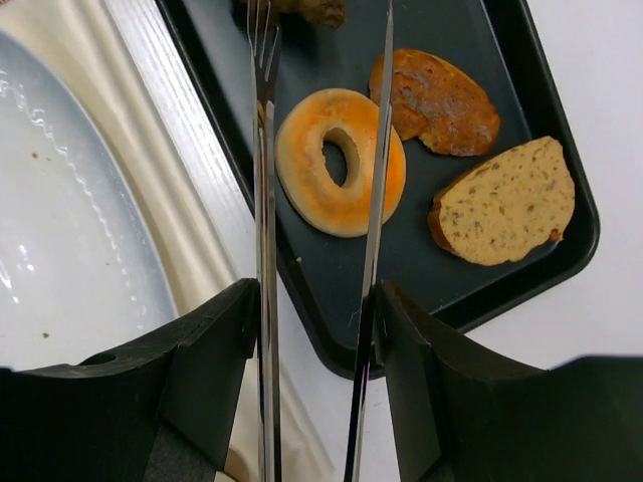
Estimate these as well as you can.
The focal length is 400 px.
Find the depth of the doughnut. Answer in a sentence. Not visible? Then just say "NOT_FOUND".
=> In camera coordinates, the doughnut has a depth of 27.9 cm.
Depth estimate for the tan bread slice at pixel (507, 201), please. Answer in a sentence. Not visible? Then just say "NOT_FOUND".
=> The z-distance from the camera to the tan bread slice at pixel (507, 201) is 28.6 cm.
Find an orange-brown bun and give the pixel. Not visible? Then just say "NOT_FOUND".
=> (437, 100)
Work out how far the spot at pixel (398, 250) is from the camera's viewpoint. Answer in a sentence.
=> The z-distance from the camera to the spot at pixel (398, 250) is 29.9 cm.
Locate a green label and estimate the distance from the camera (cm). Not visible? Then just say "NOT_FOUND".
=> NOT_FOUND
